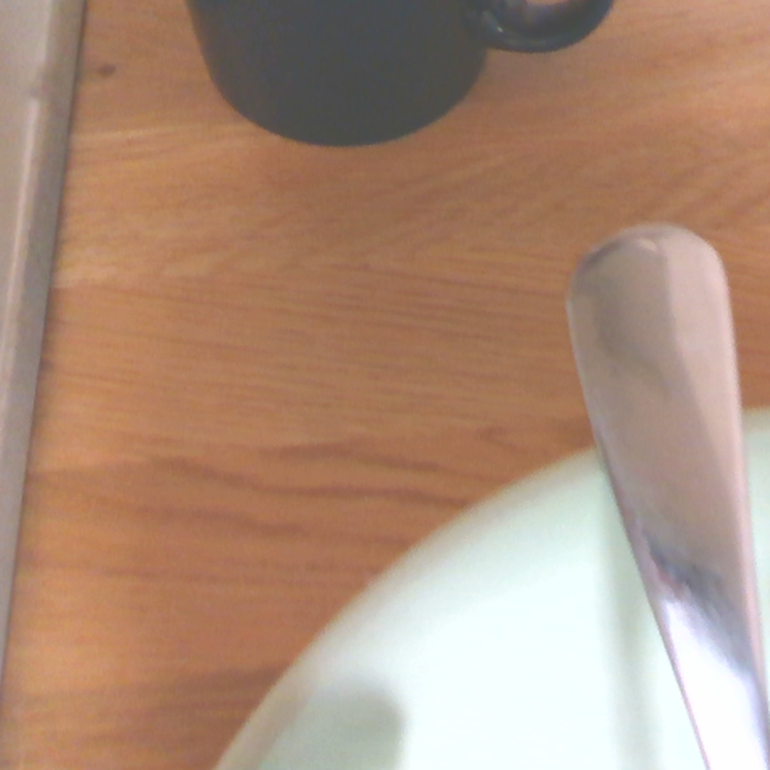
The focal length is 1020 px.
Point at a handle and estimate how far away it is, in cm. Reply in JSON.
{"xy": [513, 24], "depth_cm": 28.1}
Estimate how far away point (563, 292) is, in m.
0.268
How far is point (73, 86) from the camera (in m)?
0.297
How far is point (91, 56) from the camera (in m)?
0.303
